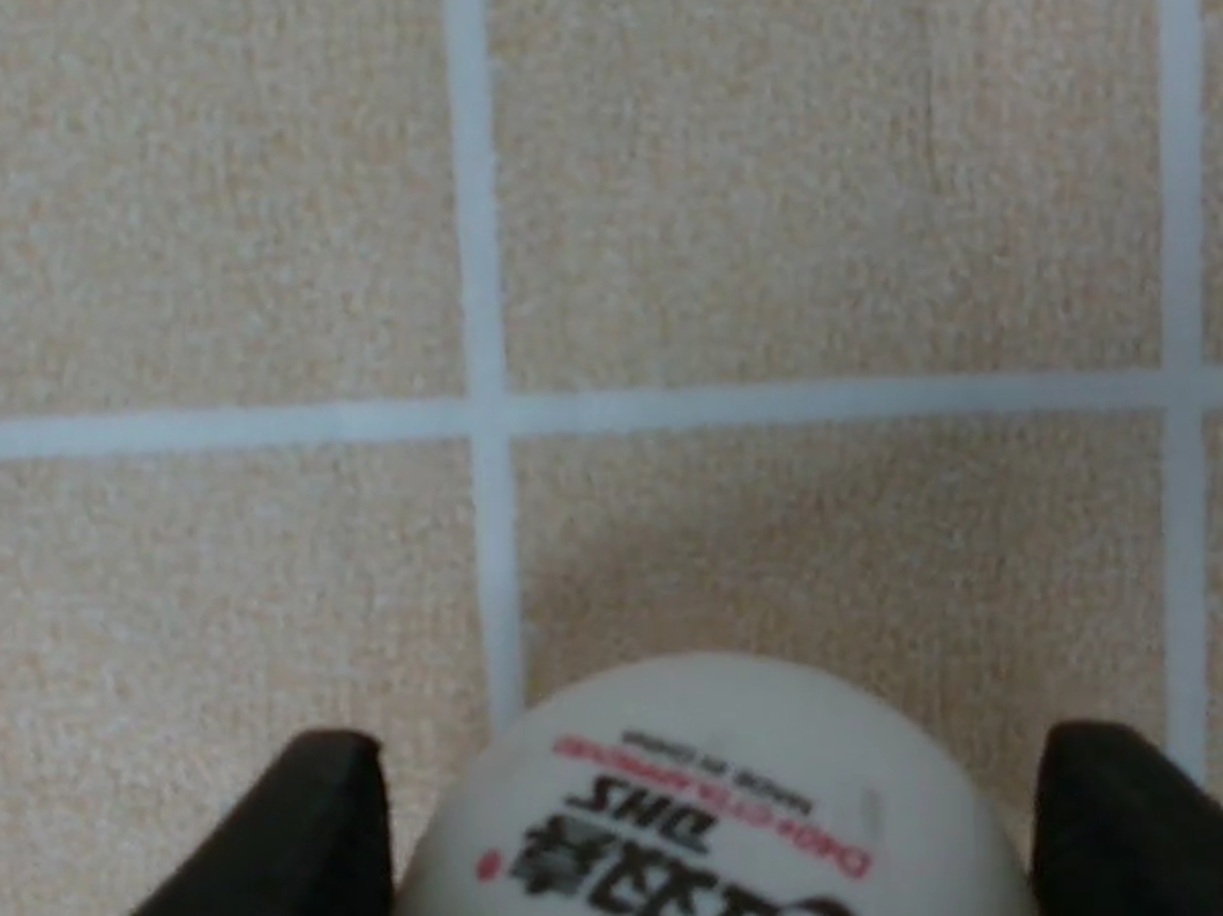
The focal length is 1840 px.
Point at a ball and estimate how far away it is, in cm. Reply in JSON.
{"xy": [711, 906], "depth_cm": 9.2}
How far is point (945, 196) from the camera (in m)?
0.125
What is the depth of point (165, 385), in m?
0.126
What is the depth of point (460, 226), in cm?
12.5
